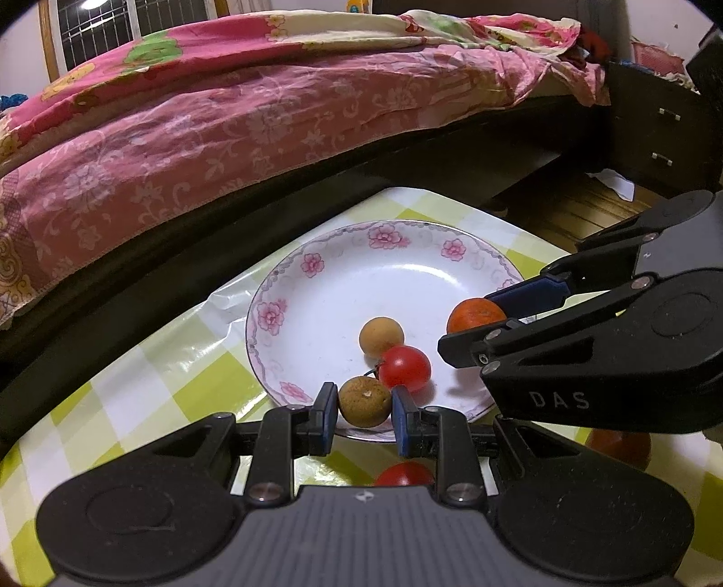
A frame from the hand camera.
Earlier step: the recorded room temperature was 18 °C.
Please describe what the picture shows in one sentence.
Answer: A gripper at the bottom holds a small round brown item by a floral-rimmed plate on a checked cloth, while a second gripper on the right holds an orange-red item, with a bed covered in pink fabric behind them.
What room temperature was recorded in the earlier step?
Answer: It was 18 °C.
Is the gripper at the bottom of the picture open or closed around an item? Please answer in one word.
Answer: Closed
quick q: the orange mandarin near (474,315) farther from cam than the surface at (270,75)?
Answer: No
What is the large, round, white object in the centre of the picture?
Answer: It is a white plate with a pink floral rim.
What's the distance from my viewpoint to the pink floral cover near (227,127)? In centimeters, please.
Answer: 22.6 centimetres
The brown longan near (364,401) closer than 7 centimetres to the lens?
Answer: No
